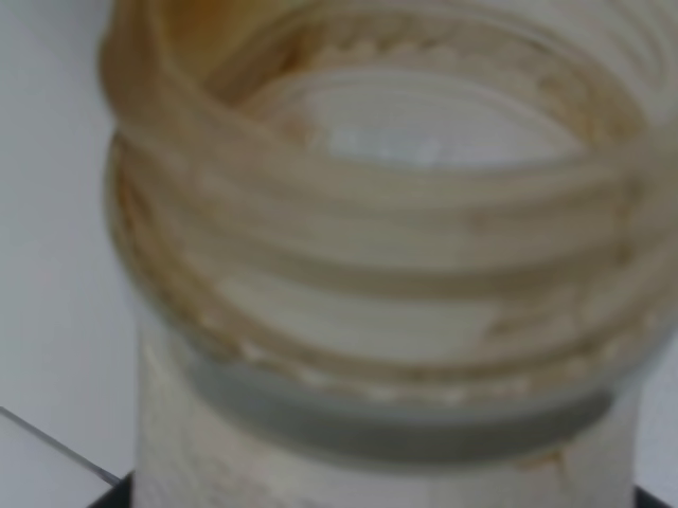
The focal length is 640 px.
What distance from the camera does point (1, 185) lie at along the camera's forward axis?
0.233 meters

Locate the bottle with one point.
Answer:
(382, 265)
